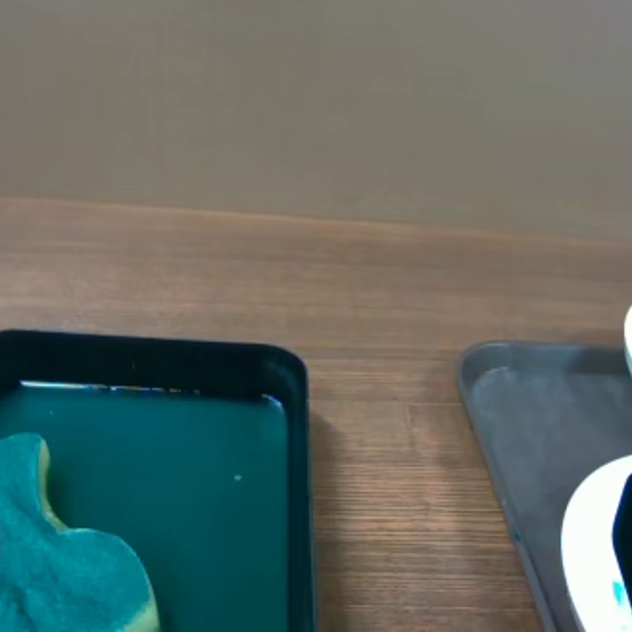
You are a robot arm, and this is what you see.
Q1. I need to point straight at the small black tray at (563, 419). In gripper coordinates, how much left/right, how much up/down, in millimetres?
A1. The gripper should go 156 millimetres right and 165 millimetres down.

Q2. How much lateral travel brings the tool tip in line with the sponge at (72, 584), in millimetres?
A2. Estimate: 85 millimetres left.

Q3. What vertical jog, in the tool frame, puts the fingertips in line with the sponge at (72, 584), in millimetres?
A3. In gripper coordinates, the vertical correction needed to align with the sponge at (72, 584) is 123 millimetres down.

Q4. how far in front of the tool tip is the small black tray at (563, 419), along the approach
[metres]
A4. Around 0.233 metres forward.

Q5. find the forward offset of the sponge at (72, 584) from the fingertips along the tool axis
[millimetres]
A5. About 84 millimetres.

